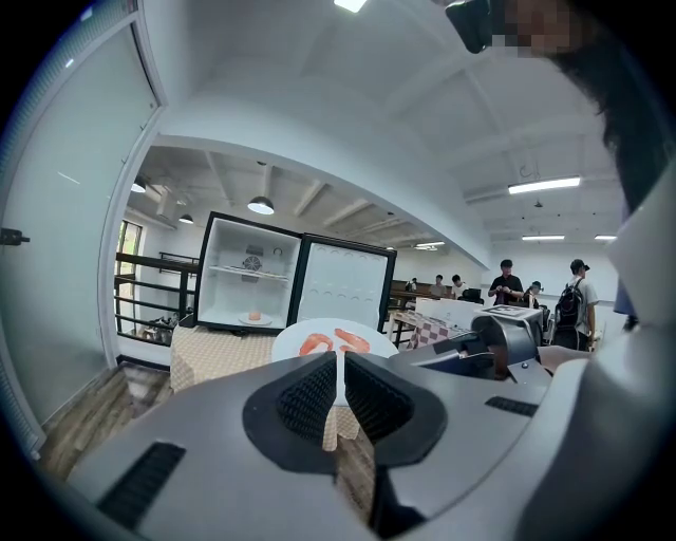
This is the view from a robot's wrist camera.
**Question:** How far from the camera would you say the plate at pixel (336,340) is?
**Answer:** 199 millimeters

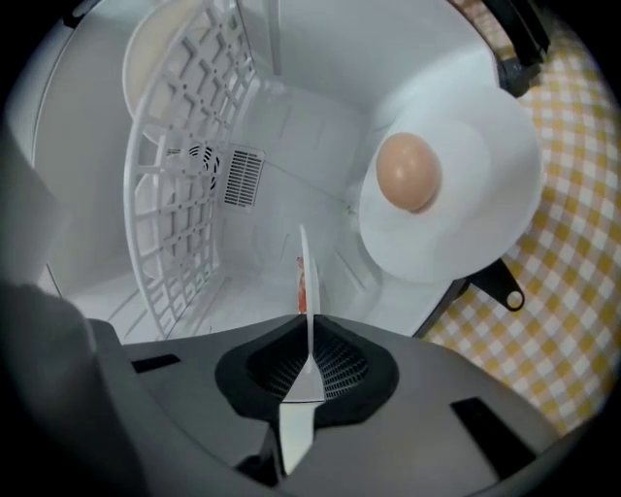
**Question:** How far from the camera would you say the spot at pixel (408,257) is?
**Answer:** 96 millimeters

